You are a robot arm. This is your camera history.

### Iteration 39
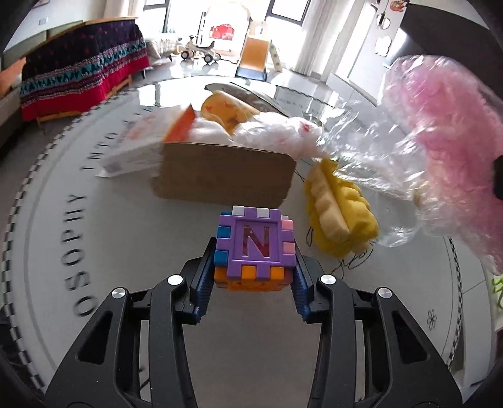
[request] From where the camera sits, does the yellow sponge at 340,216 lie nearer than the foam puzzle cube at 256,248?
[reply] no
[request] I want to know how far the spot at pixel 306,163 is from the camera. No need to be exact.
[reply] approx. 253 millimetres
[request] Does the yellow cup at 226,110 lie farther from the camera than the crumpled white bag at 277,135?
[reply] yes

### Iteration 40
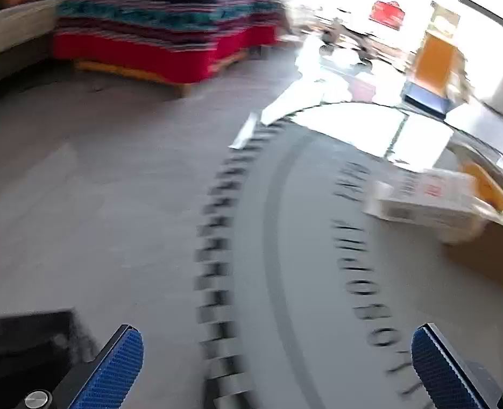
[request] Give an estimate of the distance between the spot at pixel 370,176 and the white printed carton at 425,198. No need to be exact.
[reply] approx. 86 millimetres
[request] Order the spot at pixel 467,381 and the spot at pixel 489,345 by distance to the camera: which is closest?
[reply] the spot at pixel 467,381
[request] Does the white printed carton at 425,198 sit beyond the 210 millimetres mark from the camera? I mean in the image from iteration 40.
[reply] yes
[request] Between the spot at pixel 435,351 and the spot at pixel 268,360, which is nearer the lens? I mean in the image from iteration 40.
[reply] the spot at pixel 435,351
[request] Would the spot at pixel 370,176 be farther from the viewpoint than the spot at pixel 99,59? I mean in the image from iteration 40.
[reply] no
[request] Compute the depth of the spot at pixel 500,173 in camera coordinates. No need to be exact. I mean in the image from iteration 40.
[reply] approx. 354 millimetres
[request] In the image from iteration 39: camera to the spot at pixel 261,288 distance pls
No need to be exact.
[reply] approx. 93 millimetres
